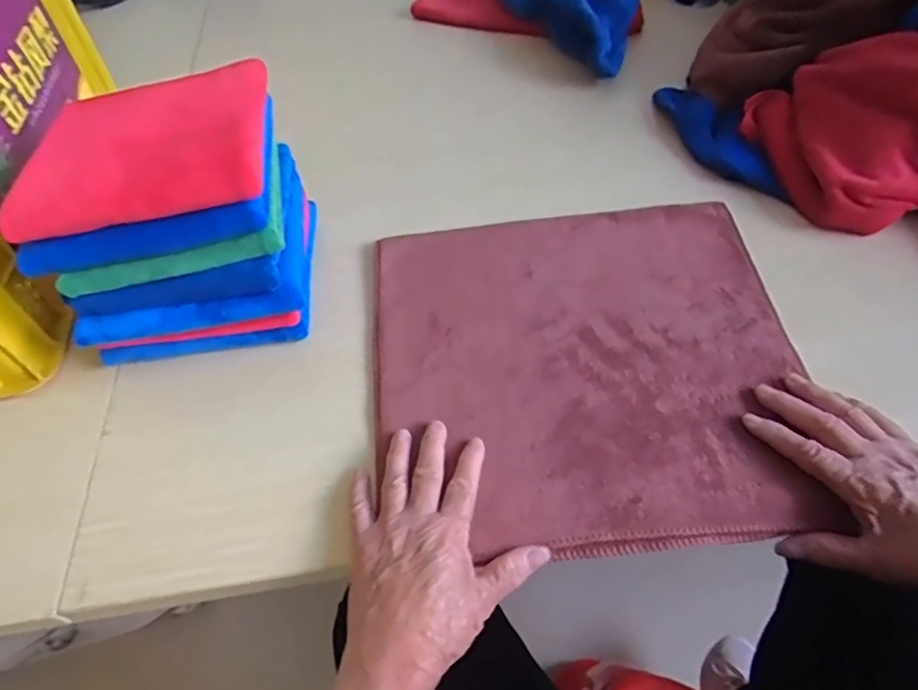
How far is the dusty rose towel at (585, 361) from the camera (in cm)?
48.1
